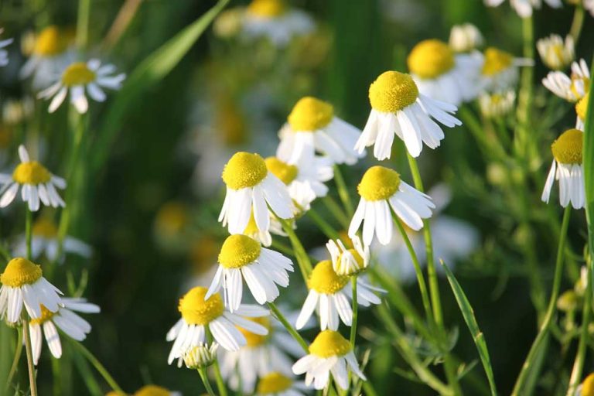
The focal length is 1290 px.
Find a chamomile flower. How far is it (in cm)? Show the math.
Position in the image: (403, 117)
Edges: (367, 119), (459, 120)
Size in pixels = sqrt((459 - 367)^2 + (120 - 119)^2) = 92 px
Physical size ≈ 1.5 cm
Distance = focal length * physical size / size in pixels = 1290 * 1.5 / 92 = 21.0 cm
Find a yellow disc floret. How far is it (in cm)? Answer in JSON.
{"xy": [392, 92], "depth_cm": 21.4}
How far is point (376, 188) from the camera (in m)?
0.211
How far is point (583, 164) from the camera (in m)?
0.209
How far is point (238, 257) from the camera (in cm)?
20.9
